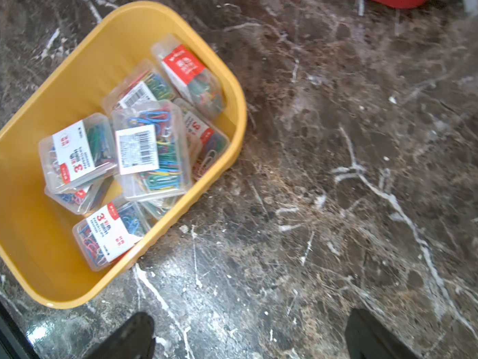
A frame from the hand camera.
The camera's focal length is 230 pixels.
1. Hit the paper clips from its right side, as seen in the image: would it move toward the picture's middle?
no
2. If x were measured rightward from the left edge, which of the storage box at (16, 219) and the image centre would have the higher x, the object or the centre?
the centre
